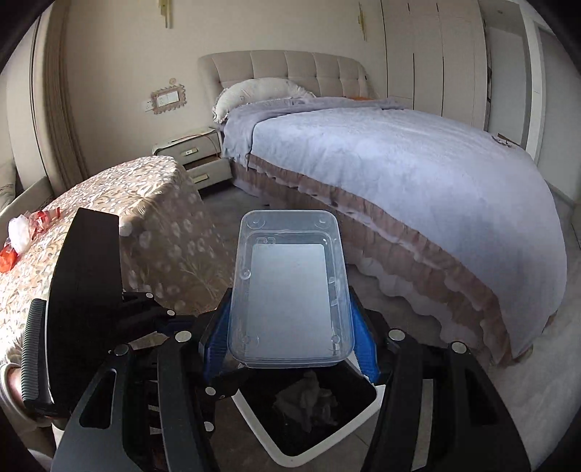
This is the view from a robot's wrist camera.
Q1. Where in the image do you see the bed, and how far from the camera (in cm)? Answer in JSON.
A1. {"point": [399, 163], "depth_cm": 49.7}

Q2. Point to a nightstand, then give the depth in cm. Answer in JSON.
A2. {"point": [193, 153], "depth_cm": 130.7}

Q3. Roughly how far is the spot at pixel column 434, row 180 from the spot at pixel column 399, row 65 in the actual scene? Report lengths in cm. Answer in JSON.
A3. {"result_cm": 310.8}

